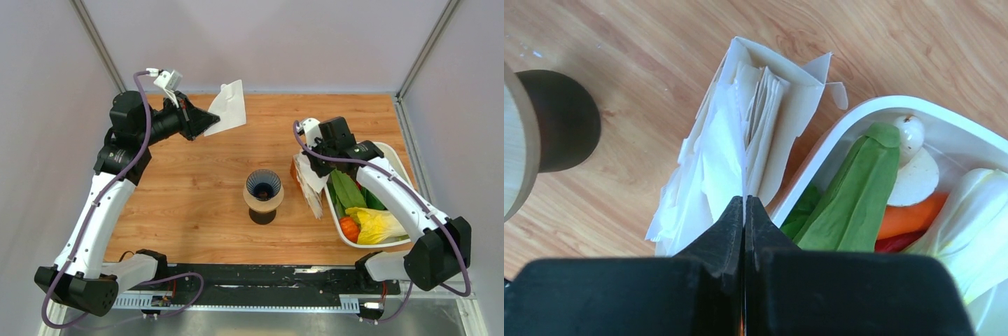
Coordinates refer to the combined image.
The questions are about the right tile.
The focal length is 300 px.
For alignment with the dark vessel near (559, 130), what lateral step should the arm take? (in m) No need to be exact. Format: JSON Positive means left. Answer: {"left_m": 0.13}
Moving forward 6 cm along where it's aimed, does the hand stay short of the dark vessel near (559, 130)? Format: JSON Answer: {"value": true}
